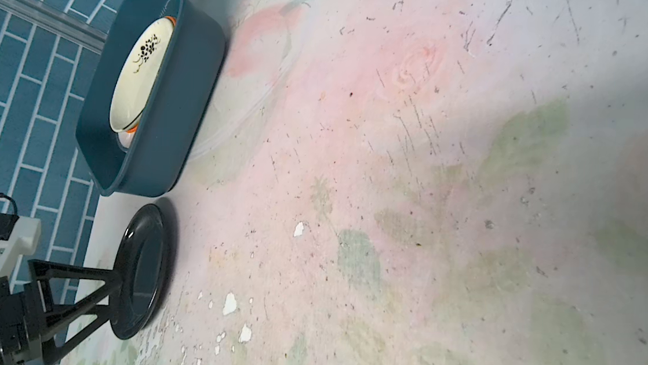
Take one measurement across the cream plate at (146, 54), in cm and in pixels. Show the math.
Physical size ≈ 15.2 cm
Edges: (116, 131), (160, 19)
Apparent size = √((160 − 116)² + (131 − 19)²) = 120 px
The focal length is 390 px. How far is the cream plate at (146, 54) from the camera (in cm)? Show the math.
Distance from the camera = focal length × physical size / apparent size = 390 × 15.2 / 120 = 49.4 cm
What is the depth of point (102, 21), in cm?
79.3
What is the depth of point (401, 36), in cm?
28.3
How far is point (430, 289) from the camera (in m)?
0.218
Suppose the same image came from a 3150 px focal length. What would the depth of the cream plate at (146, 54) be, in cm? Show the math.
Distance from the camera = focal length × physical size / apparent size = 3150 × 15.2 / 120 = 399.0 cm
